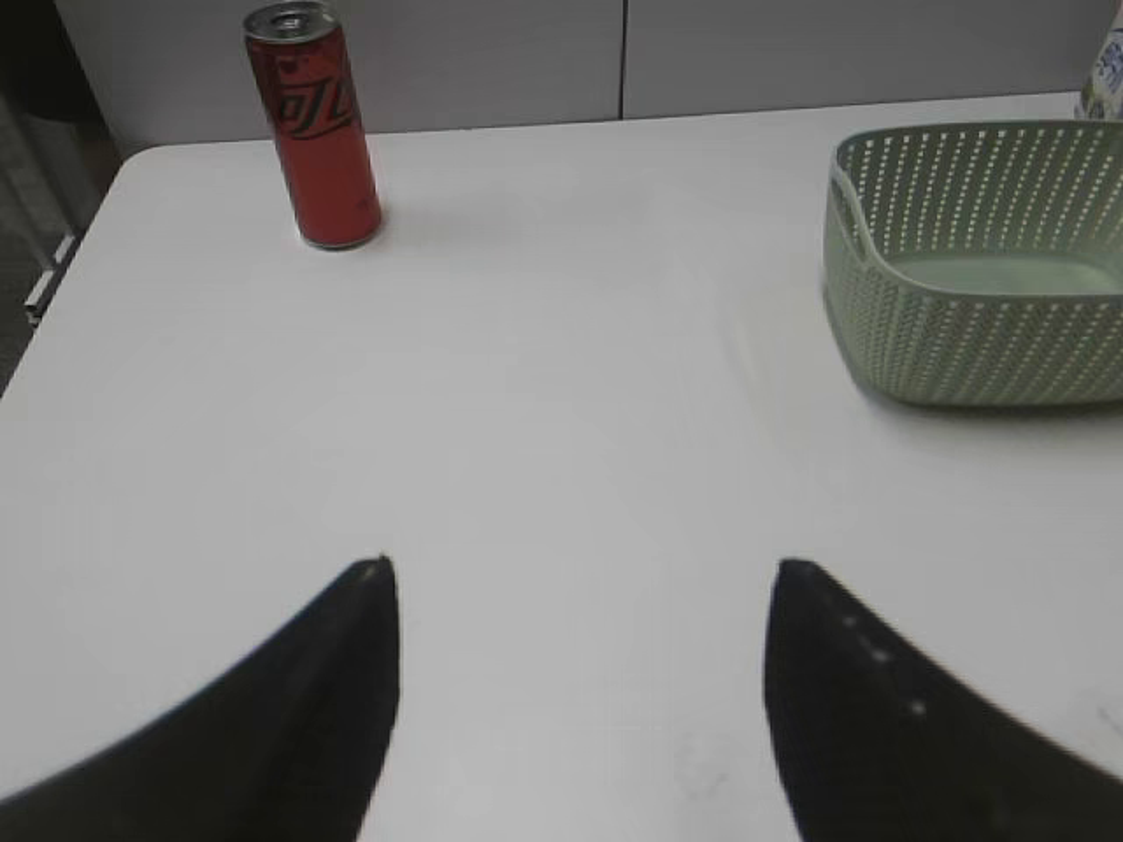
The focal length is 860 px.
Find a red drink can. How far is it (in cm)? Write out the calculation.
Pixel: (316, 123)
Opposite edges: (274, 135), (359, 114)
Span in pixels = √((359 - 274)² + (135 - 114)²) = 88 px
Physical span ≈ 5.2 cm
Depth = focal length · physical span / span in pixels = 860 · 5.2 / 88 = 50.8 cm
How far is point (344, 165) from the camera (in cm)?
53.5
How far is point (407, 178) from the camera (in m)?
0.62
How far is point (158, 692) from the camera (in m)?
0.35
